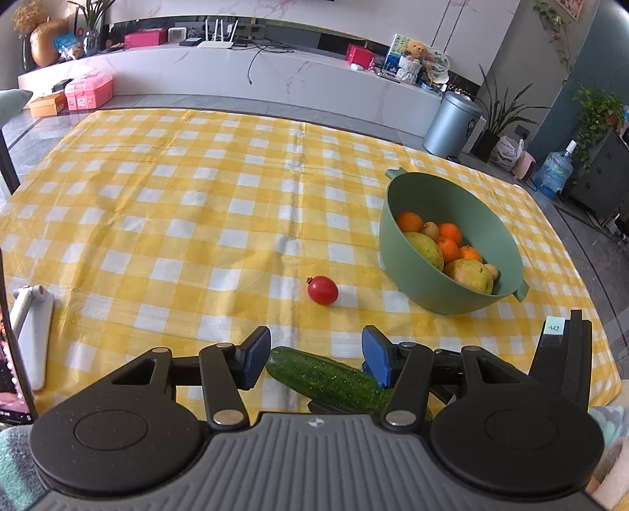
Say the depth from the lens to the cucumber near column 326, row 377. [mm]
Around 215 mm

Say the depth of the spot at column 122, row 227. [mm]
Around 291 mm

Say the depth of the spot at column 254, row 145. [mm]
Around 451 mm

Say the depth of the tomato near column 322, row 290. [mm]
Around 284 mm

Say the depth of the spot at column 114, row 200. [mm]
Around 313 mm

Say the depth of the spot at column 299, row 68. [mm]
Around 1377 mm

